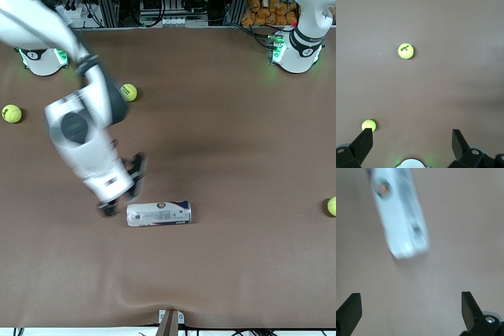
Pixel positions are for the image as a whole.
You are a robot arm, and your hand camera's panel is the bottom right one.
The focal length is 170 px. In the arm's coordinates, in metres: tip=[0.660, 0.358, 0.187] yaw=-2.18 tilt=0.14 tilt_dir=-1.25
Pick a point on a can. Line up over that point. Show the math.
Can: at (396, 193)
Going straight down, the gripper lands at: (409, 262)
Offset right in the image ≈ -0.020 m
Offset up in the image ≈ 0.128 m
Image right, in the arm's axes = (cos(yaw), sin(yaw)) = (cos(-2.18), sin(-2.18)) = (-0.572, -0.820)
Image up, in the arm's axes = (-sin(yaw), cos(yaw)) = (0.820, -0.572)
Move = offset right × image right + offset up × image up = -0.020 × (-0.572, -0.820) + 0.128 × (0.820, -0.572) = (0.116, -0.057) m
Target = tip + move = (0.660, 0.358) + (0.116, -0.057) = (0.776, 0.301) m
Length of the move = √(0.116² + (-0.057)²) = 0.129 m
Lined up before the move (within 0.02 m)? 0.129 ≥ 0.02, so no
